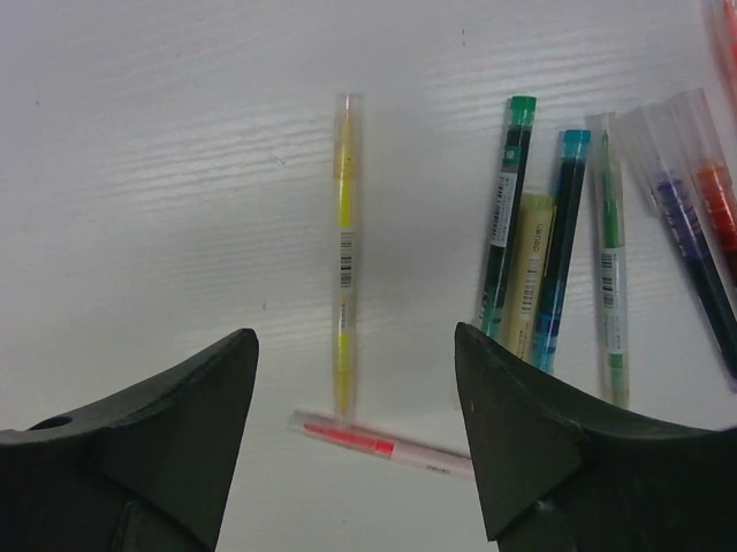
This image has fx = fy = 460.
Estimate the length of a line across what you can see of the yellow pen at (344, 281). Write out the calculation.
Real size ≈ 15.1 cm
Edges: (342, 423), (349, 93)
Size in the image = √((349 - 342)² + (423 - 93)²) = 330 px
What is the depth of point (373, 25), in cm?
17.2
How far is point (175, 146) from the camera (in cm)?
19.0
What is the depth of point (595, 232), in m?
0.189
